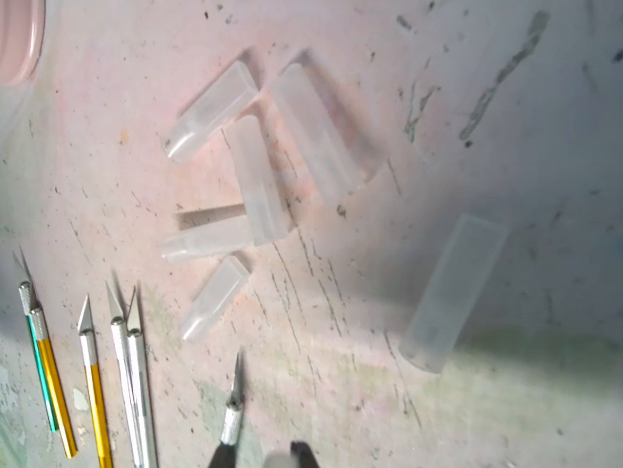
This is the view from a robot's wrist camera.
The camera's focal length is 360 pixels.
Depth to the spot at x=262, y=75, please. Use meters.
0.122 meters.
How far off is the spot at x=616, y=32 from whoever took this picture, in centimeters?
8.7 centimeters.
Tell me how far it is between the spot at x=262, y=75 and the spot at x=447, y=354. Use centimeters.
10.1 centimeters.
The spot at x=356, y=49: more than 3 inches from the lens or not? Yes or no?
Yes.
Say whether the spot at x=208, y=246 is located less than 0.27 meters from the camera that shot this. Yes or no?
Yes.
